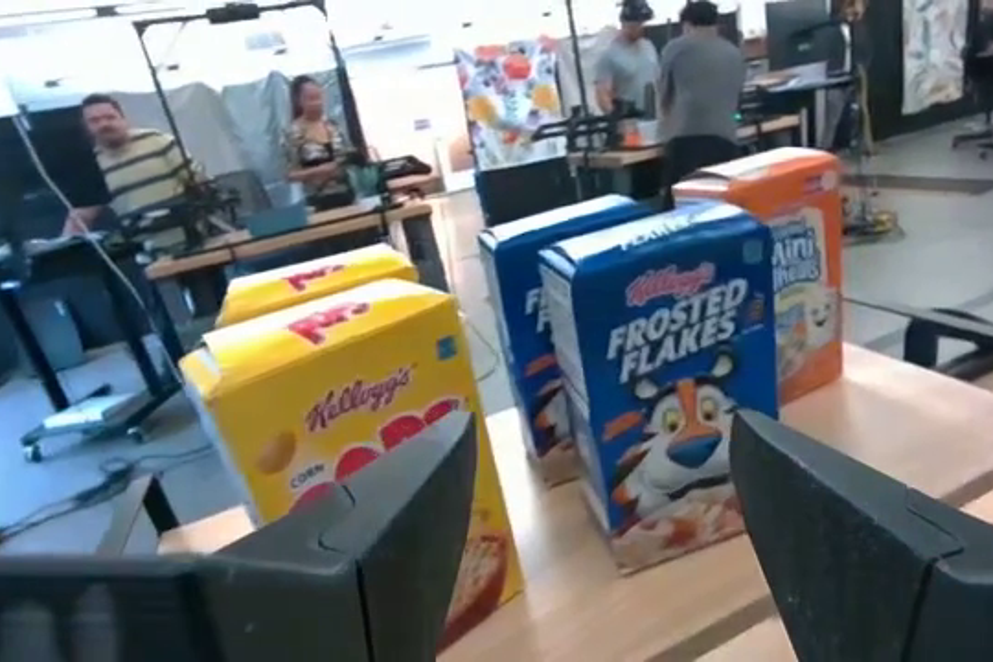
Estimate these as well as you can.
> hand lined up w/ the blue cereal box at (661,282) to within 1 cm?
no
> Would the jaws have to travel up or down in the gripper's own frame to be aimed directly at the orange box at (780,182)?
It's up.
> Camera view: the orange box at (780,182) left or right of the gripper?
Should be right.
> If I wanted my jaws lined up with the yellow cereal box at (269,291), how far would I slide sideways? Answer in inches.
Estimate: 4.7 in left.
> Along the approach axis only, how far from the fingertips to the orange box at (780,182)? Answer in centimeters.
The orange box at (780,182): 19.2 cm.
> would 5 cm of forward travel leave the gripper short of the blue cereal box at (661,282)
yes
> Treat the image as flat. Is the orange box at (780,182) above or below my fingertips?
The orange box at (780,182) appears above the fingertips in the image.
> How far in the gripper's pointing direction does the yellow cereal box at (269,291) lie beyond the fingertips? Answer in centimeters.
11.8 cm or so.
